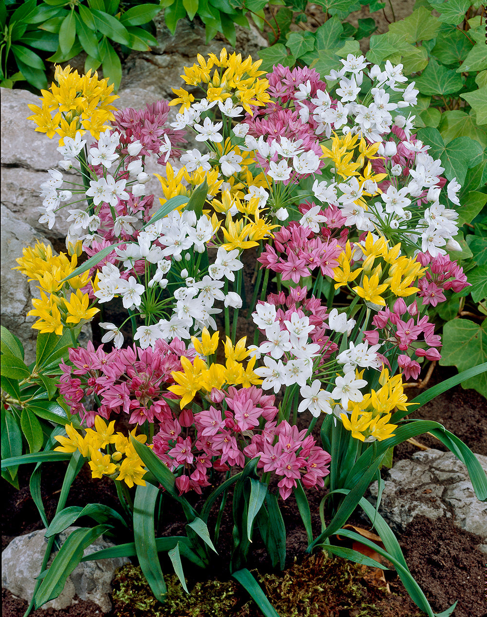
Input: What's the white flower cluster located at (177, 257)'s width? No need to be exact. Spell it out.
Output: Four inches.
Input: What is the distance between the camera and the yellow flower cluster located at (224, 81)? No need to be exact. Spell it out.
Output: Twenty-two inches.
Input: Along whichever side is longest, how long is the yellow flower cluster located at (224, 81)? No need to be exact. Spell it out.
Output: Three inches.
